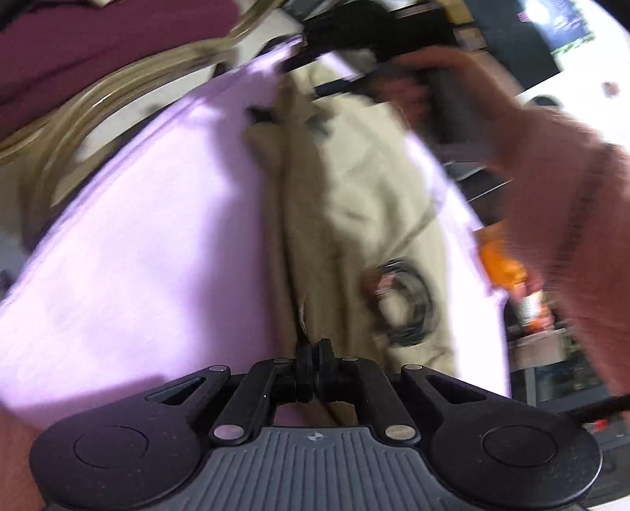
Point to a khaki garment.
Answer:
(354, 197)

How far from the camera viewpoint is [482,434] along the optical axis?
2.08 inches

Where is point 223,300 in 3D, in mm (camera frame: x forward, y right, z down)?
(152, -50, 12)

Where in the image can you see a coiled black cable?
(406, 303)

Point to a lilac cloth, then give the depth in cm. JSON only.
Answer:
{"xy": [158, 236], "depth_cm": 13.7}

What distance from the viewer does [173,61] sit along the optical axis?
17.2 cm

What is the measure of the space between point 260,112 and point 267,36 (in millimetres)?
1470

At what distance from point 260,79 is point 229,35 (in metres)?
0.085

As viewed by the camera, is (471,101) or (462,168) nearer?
(471,101)

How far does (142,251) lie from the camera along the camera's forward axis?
128mm

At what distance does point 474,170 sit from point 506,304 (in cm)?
210.6

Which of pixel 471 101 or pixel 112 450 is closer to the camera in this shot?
pixel 112 450

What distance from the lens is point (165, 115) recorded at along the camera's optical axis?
16.0cm

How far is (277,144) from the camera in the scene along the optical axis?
214 mm

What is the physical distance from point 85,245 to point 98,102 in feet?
0.346

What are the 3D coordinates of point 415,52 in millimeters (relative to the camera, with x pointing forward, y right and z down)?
(160, 74, -168)

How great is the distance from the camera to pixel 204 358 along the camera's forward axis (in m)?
0.133

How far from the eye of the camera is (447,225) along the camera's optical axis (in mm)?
472

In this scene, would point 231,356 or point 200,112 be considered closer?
point 231,356

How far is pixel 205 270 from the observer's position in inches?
5.93
